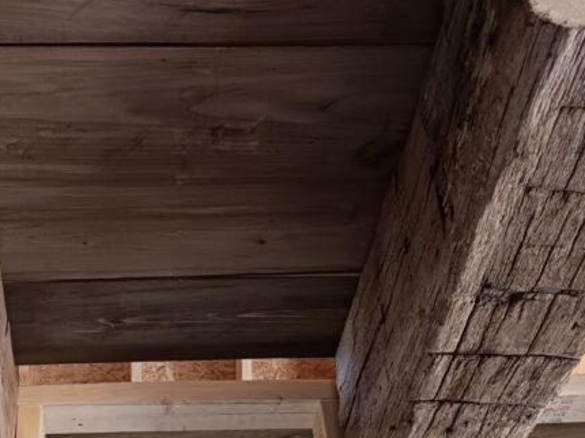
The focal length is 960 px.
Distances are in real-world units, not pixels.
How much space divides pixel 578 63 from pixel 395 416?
646 millimetres

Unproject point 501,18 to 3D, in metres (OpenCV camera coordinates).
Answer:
(0.19, -0.18, 0.94)

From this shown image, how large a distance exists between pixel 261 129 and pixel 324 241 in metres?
0.26

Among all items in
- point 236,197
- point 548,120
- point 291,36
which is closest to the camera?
point 548,120

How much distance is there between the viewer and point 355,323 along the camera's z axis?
1.55 metres

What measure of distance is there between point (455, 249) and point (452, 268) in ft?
0.10

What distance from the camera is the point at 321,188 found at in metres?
1.36

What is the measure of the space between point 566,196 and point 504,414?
459 mm

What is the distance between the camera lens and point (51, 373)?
12.5 feet

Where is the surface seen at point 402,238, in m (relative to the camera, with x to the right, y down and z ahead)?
(0.14, 0.03, 1.29)

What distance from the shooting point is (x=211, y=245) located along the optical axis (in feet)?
4.66

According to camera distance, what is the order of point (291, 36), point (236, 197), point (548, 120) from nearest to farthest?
point (548, 120) → point (291, 36) → point (236, 197)

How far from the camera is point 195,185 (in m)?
1.32

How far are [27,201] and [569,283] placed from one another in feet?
2.28

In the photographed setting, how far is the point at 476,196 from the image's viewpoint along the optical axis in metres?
1.03

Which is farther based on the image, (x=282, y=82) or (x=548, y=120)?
(x=282, y=82)

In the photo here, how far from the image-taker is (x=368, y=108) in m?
1.25

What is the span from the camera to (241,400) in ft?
5.79

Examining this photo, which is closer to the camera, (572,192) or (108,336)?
(572,192)

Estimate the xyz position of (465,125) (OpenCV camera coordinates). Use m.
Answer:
(0.18, -0.10, 1.04)

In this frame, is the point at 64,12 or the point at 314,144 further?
the point at 314,144

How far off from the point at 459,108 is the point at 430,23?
14cm

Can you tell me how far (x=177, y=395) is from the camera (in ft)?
5.78
